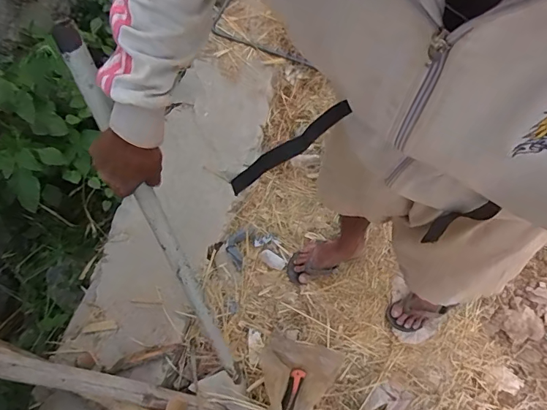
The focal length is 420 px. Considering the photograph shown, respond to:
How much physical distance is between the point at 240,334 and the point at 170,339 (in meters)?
0.209

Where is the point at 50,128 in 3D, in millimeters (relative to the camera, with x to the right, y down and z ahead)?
(-729, -251, 1383)

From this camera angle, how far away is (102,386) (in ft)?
3.515

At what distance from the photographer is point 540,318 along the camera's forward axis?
1288 millimetres

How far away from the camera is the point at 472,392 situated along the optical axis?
1251mm

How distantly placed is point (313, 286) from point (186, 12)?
1.030m

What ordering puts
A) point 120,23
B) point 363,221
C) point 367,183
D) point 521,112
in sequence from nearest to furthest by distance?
point 521,112, point 120,23, point 367,183, point 363,221

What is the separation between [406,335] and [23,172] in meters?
1.274

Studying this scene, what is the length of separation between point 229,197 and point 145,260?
336mm

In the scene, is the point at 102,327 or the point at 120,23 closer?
the point at 120,23

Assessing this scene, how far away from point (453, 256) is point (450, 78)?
489 mm

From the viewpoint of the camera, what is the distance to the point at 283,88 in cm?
151.3

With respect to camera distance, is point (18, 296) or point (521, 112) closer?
point (521, 112)

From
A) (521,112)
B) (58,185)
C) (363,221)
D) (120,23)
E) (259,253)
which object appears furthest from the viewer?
(58,185)

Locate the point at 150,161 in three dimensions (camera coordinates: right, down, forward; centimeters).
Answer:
(-16.4, -5.9, 56.3)

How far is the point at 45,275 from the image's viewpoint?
5.729 feet

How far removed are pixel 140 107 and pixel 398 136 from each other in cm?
31.5

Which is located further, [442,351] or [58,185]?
[58,185]

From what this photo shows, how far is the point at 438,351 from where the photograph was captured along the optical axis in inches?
50.41

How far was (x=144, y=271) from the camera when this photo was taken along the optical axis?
4.345 ft

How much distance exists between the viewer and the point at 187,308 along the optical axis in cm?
129.8

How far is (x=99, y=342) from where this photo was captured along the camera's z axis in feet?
4.093

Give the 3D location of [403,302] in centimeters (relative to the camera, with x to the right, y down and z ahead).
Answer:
(39.7, 30.0, 128.4)
